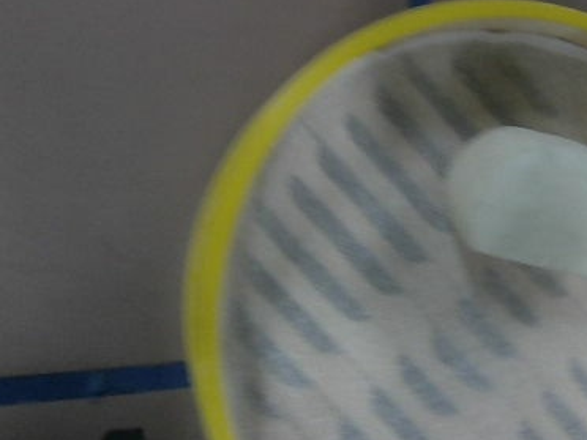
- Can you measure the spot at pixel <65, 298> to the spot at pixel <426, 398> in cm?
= 13.3
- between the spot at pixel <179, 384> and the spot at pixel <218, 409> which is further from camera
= spot at pixel <179, 384>
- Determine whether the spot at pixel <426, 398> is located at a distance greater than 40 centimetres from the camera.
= No
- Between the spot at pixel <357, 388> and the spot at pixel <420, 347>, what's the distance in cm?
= 2.7
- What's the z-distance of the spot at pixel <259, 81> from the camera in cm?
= 27.7
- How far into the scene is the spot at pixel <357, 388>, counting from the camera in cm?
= 24.8
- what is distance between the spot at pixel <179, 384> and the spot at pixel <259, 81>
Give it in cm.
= 11.7
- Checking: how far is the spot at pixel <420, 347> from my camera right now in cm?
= 25.5
